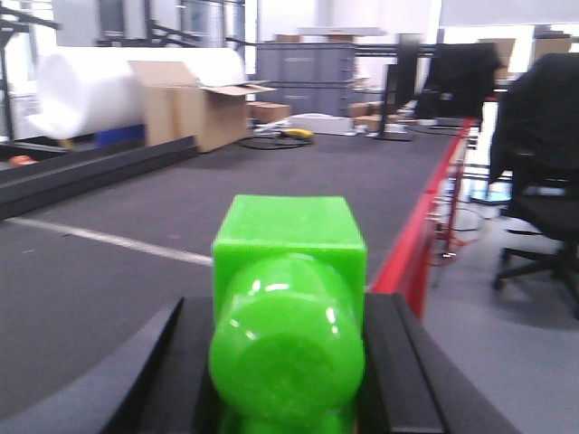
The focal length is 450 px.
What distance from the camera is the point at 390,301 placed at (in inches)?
4.48

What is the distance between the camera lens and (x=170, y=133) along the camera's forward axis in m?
1.476

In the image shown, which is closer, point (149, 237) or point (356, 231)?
point (356, 231)

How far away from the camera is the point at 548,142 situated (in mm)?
2556

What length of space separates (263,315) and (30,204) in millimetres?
1149

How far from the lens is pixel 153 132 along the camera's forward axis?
143.9 centimetres

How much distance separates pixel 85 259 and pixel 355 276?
84.5cm

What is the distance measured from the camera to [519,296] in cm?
256.1

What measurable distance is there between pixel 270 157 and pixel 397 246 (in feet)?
2.658

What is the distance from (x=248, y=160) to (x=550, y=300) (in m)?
1.984

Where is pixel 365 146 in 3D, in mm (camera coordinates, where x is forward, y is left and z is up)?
(1974, -387, 224)

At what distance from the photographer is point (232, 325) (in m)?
0.083

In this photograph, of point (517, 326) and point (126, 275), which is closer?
point (126, 275)

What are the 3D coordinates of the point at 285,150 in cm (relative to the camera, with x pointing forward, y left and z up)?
(182.6, -3.5, 19.3)

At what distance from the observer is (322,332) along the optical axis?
81 millimetres

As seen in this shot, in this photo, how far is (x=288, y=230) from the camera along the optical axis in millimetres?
103

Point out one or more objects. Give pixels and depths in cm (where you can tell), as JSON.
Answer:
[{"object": "bright green block", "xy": [289, 307], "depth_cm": 8.1}, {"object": "white roll", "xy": [90, 90]}, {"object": "dark conveyor belt", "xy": [181, 208], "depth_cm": 112.1}]

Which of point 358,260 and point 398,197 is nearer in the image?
point 358,260
